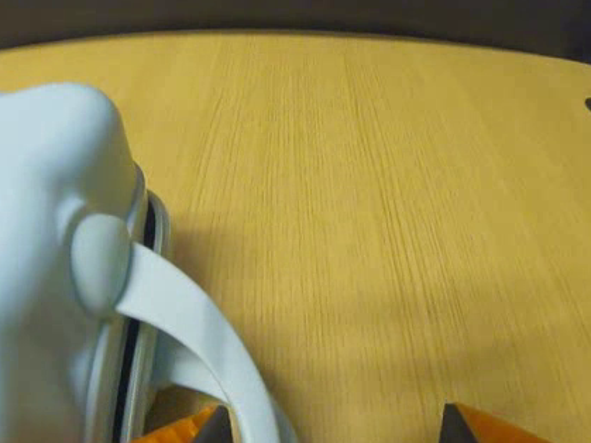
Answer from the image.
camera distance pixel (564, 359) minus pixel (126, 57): -220 mm.
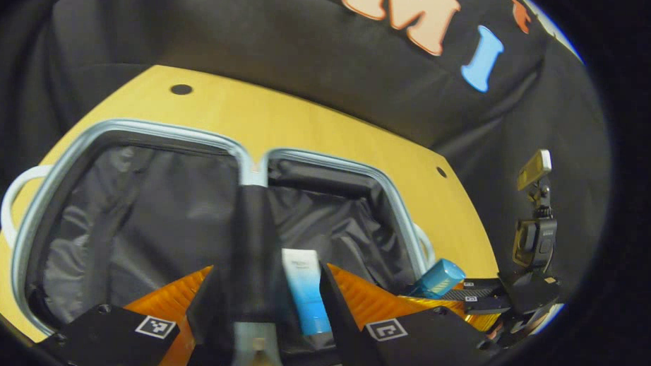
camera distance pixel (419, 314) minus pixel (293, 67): -411 mm.
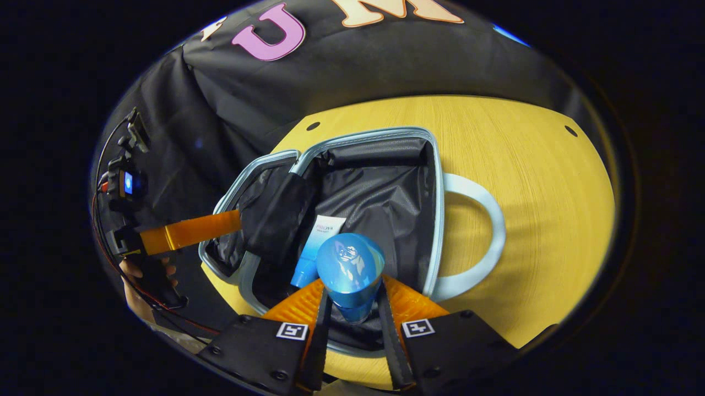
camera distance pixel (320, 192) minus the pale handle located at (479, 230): 122 mm.
